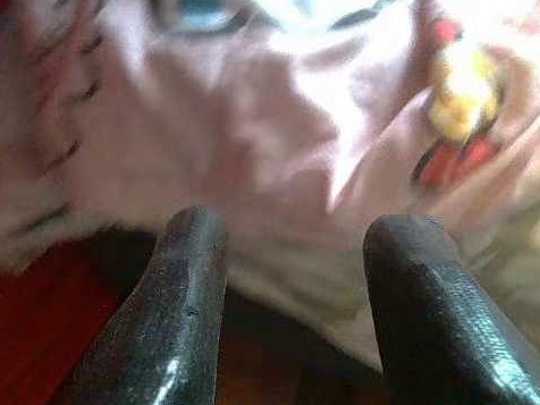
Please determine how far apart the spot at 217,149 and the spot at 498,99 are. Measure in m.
About 0.158 meters apart.

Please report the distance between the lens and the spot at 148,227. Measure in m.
0.305 meters from the camera.

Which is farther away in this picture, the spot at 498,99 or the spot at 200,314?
The spot at 498,99 is the farther one.

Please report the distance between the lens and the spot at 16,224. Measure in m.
0.342 meters or so.

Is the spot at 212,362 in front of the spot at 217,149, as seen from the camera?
yes

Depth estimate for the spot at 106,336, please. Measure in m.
The depth is 0.063 meters.

